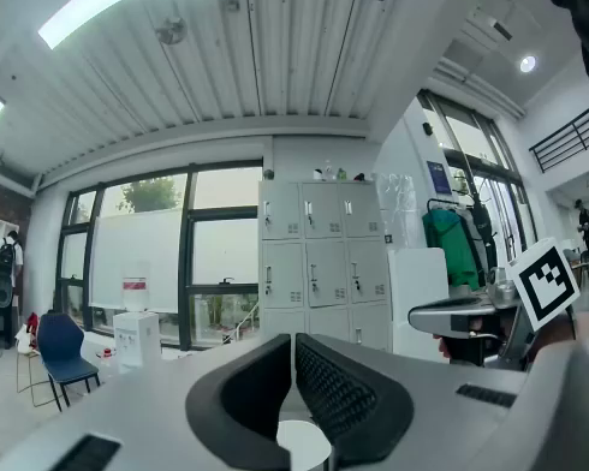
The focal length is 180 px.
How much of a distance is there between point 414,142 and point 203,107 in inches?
107.11

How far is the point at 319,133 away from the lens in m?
1.996

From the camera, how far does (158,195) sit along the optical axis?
2.060 meters

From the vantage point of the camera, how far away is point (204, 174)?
7.186 ft

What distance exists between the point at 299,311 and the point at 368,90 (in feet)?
7.531

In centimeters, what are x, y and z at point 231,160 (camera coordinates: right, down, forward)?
(-81.0, -97.9, 219.7)

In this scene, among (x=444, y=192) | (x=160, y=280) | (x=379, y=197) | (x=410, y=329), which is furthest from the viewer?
(x=444, y=192)

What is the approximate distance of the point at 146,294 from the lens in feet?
4.197

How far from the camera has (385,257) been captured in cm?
125.8

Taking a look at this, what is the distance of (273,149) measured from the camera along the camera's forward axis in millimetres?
1968

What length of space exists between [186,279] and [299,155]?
187.6 centimetres

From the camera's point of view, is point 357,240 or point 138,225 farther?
point 138,225

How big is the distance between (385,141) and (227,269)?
8.264 feet

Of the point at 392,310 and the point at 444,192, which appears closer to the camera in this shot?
the point at 392,310

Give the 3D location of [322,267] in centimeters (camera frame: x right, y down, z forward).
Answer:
(19.3, 21.6, 121.0)

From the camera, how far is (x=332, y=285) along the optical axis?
118.6 centimetres

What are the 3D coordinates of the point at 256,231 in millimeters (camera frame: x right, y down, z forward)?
(-424, -49, 2002)

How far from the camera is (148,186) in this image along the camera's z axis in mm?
2078

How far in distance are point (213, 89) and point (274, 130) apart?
0.787 meters

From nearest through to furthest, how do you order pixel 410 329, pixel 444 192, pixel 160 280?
pixel 410 329 < pixel 160 280 < pixel 444 192

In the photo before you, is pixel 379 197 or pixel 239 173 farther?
pixel 239 173

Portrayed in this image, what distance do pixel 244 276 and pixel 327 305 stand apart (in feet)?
3.489

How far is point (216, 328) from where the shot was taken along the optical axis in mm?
1802
